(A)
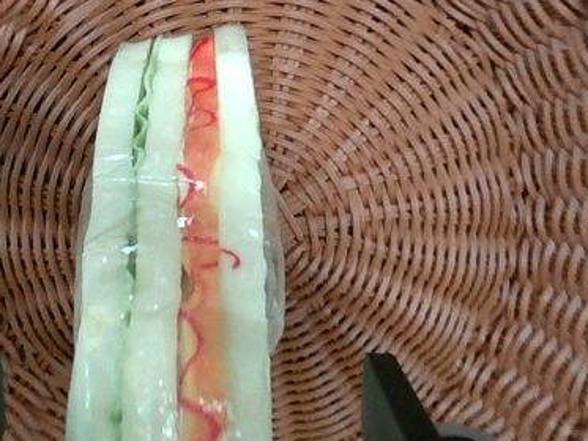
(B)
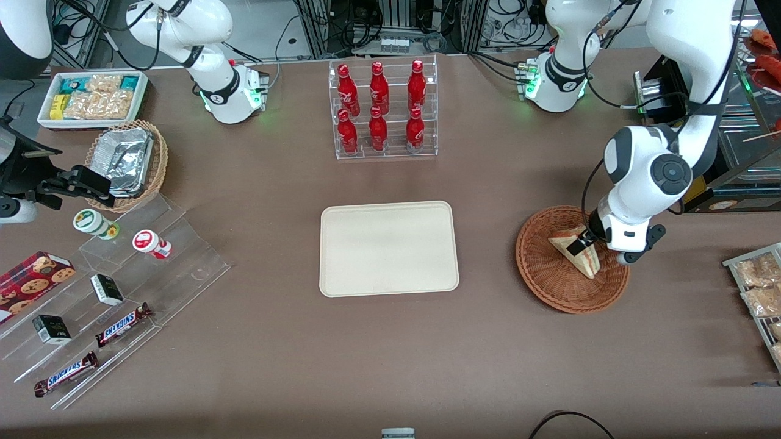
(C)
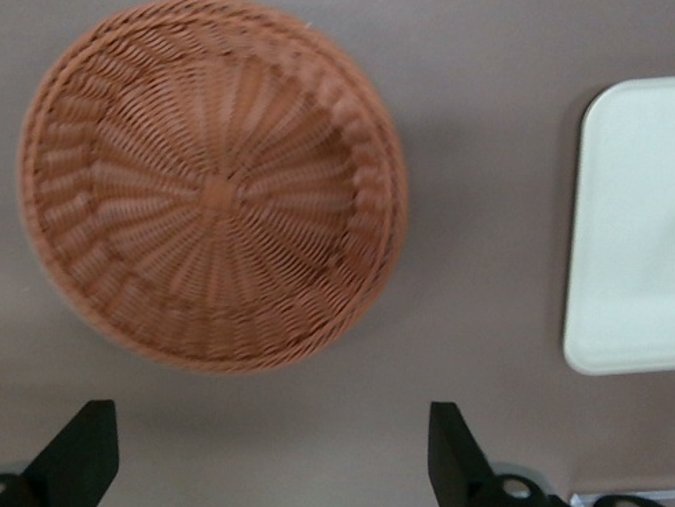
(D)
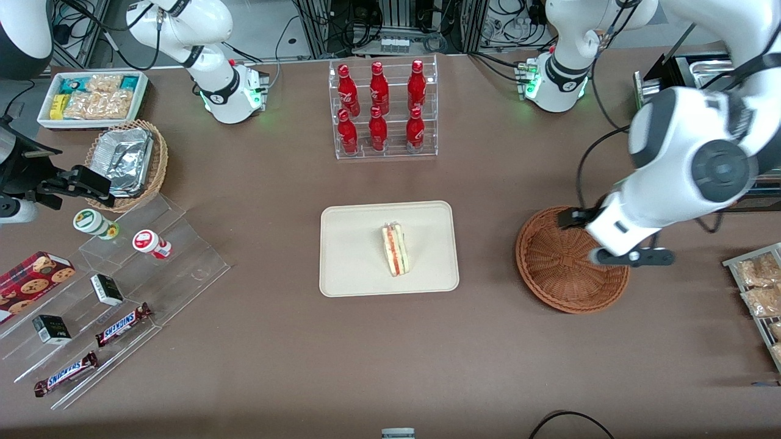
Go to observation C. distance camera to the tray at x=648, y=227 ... 0.469 m
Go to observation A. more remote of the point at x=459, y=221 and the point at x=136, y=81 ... The point at x=459, y=221
